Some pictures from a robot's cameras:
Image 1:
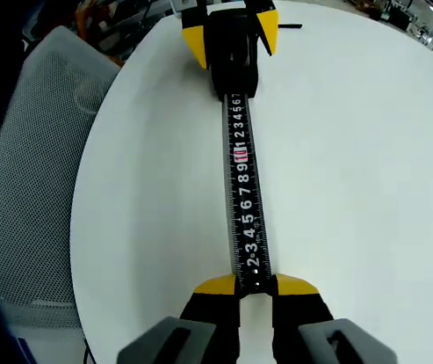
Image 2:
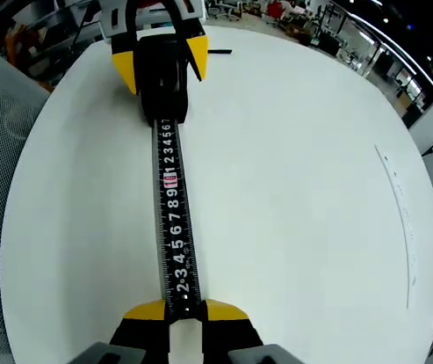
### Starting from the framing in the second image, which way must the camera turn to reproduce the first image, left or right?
left

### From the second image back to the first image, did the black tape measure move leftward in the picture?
no

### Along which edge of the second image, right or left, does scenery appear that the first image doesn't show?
right

